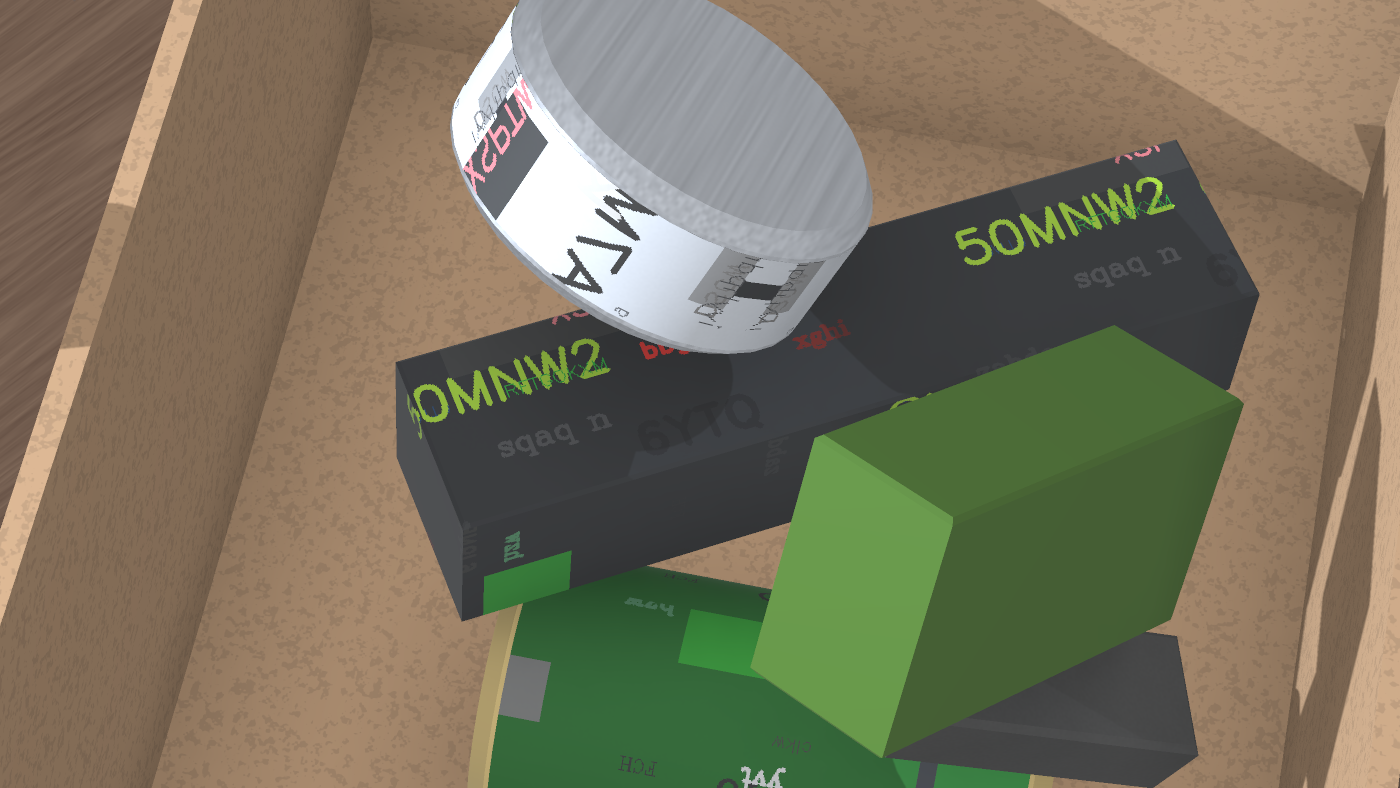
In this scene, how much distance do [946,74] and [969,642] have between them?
0.242 meters

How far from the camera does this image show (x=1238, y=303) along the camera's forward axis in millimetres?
846

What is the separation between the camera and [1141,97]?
0.949 m

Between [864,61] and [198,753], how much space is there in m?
0.233

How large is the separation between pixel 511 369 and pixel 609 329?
23 millimetres

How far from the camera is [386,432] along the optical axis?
93.5 centimetres

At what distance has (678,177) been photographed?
30.54 inches

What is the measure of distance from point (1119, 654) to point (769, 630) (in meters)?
0.097

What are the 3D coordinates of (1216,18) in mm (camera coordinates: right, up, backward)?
(120, 87, -917)

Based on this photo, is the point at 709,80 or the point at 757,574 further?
the point at 757,574

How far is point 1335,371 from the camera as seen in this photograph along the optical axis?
0.950 m

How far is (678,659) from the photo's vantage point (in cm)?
83.3

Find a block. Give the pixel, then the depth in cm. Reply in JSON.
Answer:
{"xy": [992, 536], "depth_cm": 73.6}

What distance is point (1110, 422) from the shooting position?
2.523ft

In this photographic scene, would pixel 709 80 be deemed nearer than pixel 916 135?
Yes

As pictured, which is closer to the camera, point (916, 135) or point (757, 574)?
point (757, 574)

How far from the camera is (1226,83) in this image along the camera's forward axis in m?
0.938

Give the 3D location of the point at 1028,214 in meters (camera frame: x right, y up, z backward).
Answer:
(0.071, 0.039, -0.853)
